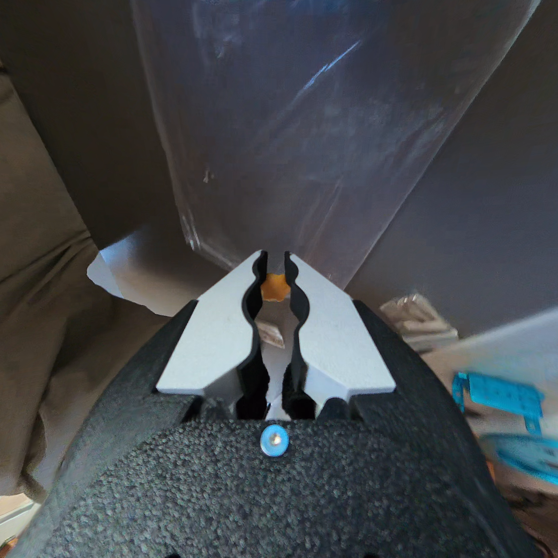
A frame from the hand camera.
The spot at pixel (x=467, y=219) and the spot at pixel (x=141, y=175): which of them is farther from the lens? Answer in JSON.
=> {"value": "spot at pixel (x=141, y=175)"}
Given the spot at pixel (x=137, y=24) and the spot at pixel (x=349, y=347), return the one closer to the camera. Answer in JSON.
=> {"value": "spot at pixel (x=349, y=347)"}
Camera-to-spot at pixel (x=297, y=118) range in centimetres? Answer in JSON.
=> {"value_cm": 12.6}
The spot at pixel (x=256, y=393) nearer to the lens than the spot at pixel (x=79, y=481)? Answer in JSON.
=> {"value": false}
